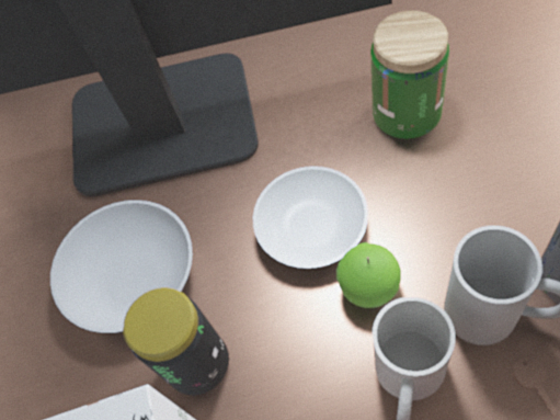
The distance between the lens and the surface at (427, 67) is 23.7 inches.
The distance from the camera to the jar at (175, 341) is 19.2 inches.
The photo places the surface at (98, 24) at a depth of 23.1 inches.
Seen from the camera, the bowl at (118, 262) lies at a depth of 26.4 inches.
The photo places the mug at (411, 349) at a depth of 22.7 inches.
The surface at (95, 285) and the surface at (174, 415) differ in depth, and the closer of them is the surface at (174, 415).
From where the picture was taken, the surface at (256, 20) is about 25.5 inches away.
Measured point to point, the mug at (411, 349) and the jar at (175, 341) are 8.9 inches apart.
